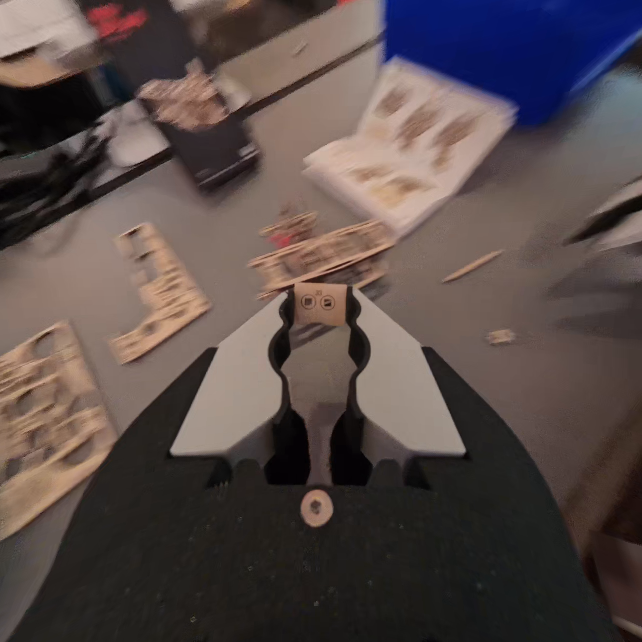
Q: Can you tell how far the spot at (528, 245) is from the camera (millimetres)? A rough figure will do.
A: Approx. 283 millimetres.
Q: Can you tell how far the model @ (319, 250) is from the camera (millimetres)? A rough figure will do.
A: Approx. 233 millimetres.
Q: Can you tell how far the spot at (25, 7) is from the camera (millimetres)? A rough figure will do.
A: Approx. 257 millimetres.
Q: Can you tell how far the spot at (565, 164) is from the camera (millimetres)? A rough figure will do.
A: Approx. 326 millimetres.
Q: Can you tell how far the spot at (255, 469) is from the camera (millimetres)? A rough figure will do.
A: Approx. 59 millimetres.
Q: Can you tell how far the spot at (483, 457) is from the camera (millimetres)? A rough figure will do.
A: Approx. 62 millimetres.
